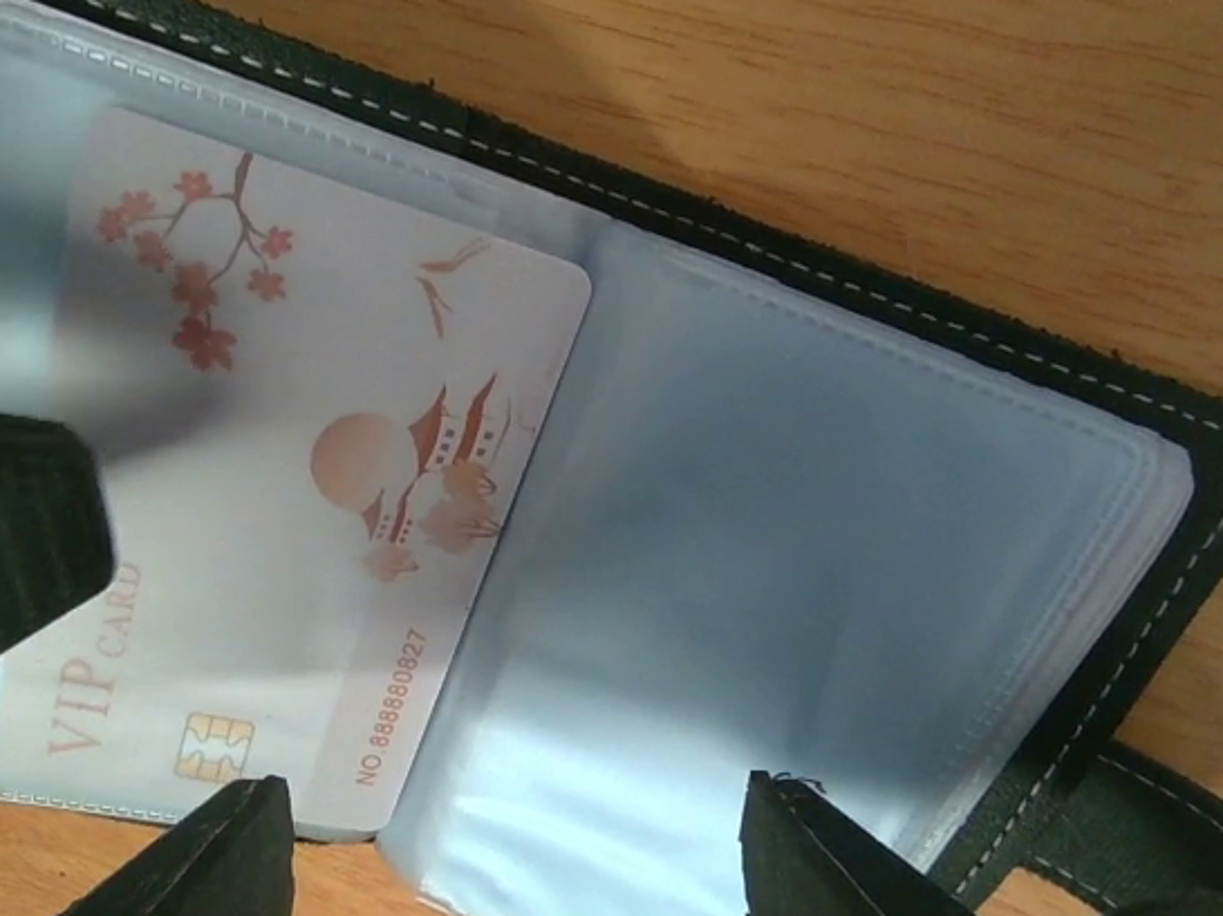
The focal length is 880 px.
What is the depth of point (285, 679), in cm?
11.1
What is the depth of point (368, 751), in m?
0.119
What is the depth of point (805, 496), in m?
0.099
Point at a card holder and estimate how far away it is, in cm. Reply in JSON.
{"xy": [847, 529], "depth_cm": 10.0}
